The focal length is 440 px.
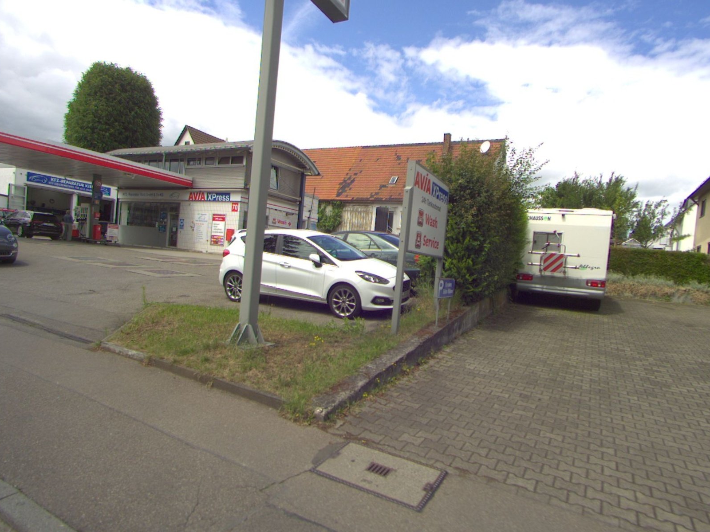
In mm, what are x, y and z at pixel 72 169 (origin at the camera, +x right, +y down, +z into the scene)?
(-15377, -5046, 24396)

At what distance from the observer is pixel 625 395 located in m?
5.14

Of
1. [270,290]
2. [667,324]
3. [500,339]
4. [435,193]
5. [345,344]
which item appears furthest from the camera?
[667,324]

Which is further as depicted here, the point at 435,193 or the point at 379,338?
the point at 435,193

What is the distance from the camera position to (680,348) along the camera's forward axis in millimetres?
7965

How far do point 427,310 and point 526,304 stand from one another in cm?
591

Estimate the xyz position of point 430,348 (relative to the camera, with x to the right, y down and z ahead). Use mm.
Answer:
(1062, 1118, 6108)

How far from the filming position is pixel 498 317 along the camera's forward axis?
388 inches

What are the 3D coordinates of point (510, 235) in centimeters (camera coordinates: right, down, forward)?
(378, -72, 1054)

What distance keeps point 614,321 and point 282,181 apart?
21.5 m

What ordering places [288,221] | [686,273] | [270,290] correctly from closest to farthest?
[270,290]
[686,273]
[288,221]

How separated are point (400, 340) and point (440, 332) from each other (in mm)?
916

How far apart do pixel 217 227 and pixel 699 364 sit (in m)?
23.9

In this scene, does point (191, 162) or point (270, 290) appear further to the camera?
point (191, 162)

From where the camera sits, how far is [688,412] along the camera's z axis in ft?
15.4

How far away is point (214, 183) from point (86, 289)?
17.9 m

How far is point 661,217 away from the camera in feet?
68.4

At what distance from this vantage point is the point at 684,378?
6.08 metres

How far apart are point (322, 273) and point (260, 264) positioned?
2.82 meters

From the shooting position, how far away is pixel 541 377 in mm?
5692

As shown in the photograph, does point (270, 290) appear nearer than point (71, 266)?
Yes

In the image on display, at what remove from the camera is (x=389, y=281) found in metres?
7.71

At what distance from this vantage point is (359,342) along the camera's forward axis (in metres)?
5.94
